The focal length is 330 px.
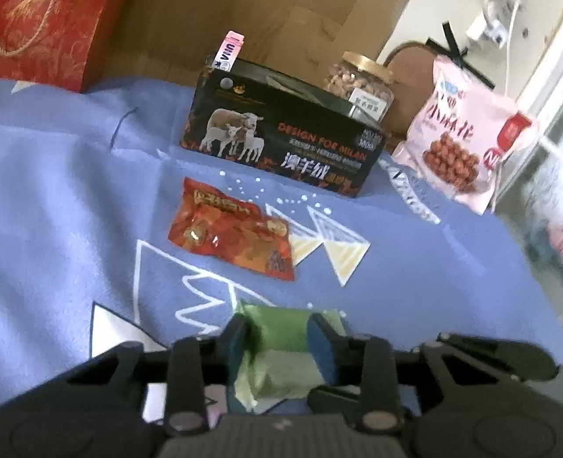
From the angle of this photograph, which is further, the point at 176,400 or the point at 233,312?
the point at 233,312

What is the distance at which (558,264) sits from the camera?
1.765ft

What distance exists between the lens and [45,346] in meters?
0.114

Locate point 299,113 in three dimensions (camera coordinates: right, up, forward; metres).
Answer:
(0.016, 0.108, 0.295)

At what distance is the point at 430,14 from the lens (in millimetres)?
453

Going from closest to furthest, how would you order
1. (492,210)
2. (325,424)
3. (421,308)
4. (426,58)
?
(325,424)
(421,308)
(426,58)
(492,210)

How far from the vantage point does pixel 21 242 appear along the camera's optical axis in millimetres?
143

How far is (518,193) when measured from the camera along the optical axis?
663 millimetres

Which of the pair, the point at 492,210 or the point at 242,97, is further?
the point at 492,210

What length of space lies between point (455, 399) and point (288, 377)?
0.100 metres

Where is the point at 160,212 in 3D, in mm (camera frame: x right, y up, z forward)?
(-83, 12, 214)

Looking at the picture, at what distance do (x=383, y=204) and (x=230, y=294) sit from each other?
272mm

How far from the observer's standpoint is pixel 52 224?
0.163 m

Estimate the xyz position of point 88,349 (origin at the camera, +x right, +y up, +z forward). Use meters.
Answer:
(-0.088, -0.054, 0.124)

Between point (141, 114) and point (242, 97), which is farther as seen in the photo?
point (141, 114)

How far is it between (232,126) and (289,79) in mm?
147

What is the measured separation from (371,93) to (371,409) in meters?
0.473

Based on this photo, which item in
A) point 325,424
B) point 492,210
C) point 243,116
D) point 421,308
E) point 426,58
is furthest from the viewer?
point 492,210

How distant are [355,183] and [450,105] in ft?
1.029

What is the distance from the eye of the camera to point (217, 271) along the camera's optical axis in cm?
19.7

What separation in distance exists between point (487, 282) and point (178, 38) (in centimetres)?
54.9

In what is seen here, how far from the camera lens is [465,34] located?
48.2cm

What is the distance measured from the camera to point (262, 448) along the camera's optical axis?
1.81 inches
